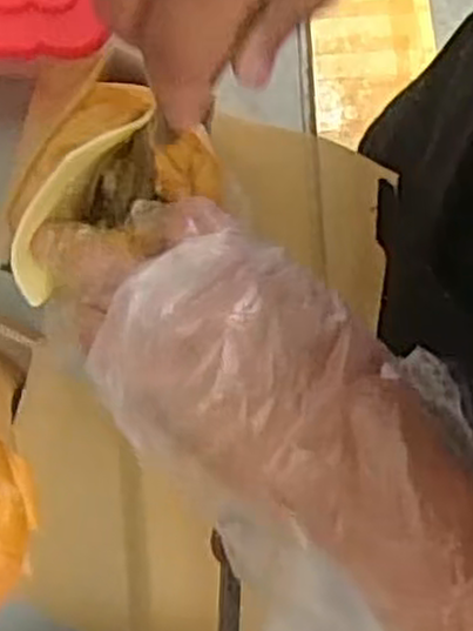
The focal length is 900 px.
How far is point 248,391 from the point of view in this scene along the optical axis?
0.300 meters

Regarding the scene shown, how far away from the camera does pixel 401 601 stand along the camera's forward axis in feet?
0.939

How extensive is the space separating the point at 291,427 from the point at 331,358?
26 millimetres

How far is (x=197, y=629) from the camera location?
17.69 inches

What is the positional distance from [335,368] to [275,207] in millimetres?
179

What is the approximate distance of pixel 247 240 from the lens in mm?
313

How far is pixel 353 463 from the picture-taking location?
0.298m

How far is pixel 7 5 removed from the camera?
369mm

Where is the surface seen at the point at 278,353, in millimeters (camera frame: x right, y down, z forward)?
(13, 11, 301)

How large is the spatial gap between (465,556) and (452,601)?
0.013 m

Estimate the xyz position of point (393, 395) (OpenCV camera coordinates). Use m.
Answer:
(0.050, 0.024, 0.306)

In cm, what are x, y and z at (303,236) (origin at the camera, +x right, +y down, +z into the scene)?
(3.5, -4.2, 47.4)

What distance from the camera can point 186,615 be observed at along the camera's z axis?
450 mm

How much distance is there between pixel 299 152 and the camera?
467mm

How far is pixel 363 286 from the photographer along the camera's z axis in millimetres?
482

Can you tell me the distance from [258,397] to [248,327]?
23 mm

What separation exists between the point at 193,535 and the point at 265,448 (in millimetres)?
169

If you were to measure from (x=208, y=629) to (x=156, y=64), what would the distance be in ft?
1.006
